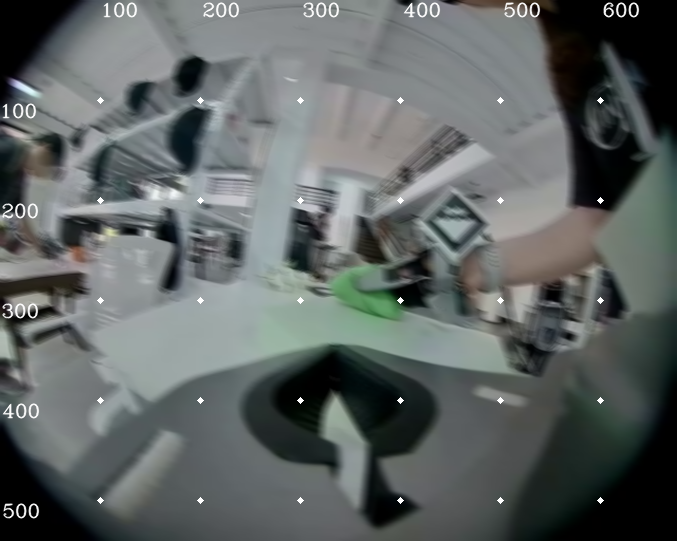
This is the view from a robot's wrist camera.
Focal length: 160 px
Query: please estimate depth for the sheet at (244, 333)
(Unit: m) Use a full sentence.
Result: Measured from the camera, the sheet at (244, 333) is 0.239 m away.
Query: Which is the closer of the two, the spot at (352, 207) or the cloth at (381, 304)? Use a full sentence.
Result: Weighing the spot at (352, 207) against the cloth at (381, 304) for camera distance, the nearer is the cloth at (381, 304).
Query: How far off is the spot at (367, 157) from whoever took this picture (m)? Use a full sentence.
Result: The distance from the camera to the spot at (367, 157) comes out to 5.213 m.
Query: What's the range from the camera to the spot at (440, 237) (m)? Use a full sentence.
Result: In this image, the depth of the spot at (440, 237) is roughly 0.159 m.
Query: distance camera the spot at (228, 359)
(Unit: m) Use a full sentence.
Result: The spot at (228, 359) sits 0.169 m from the camera.
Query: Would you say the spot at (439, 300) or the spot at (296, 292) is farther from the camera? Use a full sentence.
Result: Measured from the camera, the farther of the spot at (439, 300) and the spot at (296, 292) is the spot at (296, 292).
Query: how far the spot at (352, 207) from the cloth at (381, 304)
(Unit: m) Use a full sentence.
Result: Going straight from the spot at (352, 207) to the cloth at (381, 304) covers 3.109 m.
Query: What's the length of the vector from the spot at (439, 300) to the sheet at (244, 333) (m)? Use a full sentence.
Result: The sheet at (244, 333) lies at a distance from the spot at (439, 300) of about 0.306 m.
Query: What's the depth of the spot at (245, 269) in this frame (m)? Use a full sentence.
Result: The spot at (245, 269) sits 0.846 m from the camera.
